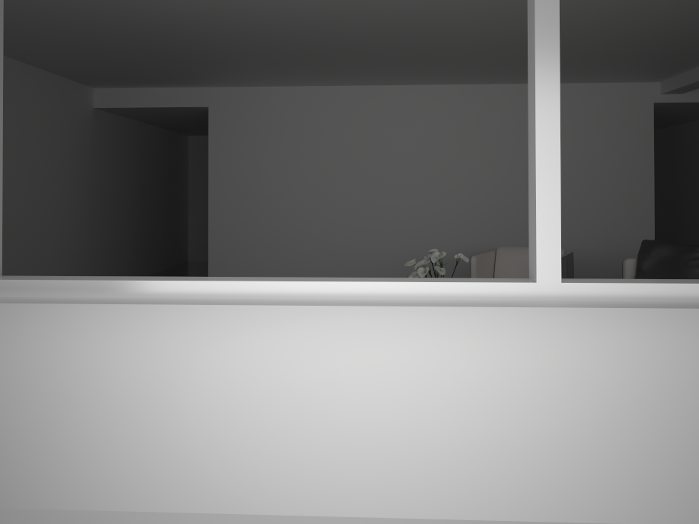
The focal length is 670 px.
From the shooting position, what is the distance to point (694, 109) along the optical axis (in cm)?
822

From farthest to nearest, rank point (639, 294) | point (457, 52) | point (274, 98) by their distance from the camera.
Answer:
point (274, 98) → point (457, 52) → point (639, 294)

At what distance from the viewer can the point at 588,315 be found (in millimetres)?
2542

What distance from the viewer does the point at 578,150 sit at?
7.71m

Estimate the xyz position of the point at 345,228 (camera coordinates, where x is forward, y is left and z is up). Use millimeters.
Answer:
(7928, 50, 397)

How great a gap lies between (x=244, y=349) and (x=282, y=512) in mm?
632

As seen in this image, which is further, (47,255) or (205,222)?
(205,222)

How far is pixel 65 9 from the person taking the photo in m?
4.44

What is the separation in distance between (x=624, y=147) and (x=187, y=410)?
6.58 metres

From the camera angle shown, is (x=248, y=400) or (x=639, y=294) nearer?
(x=639, y=294)

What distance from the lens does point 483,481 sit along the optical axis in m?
2.63

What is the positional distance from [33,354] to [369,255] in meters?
5.51

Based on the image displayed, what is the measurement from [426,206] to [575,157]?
1809 mm

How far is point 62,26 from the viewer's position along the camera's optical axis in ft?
16.1

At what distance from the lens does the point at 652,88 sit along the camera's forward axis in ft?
24.9

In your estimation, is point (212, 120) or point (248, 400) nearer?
point (248, 400)

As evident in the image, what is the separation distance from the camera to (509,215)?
7.83 m

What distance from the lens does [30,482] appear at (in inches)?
107

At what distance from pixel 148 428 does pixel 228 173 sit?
18.3ft

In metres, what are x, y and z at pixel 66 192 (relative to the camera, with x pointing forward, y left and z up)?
(7.33, 3.12, 0.76)

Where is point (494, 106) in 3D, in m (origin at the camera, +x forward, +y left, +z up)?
(7.70, -1.70, 1.81)

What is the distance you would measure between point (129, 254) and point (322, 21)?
5558mm

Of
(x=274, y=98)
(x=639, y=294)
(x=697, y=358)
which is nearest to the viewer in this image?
(x=639, y=294)
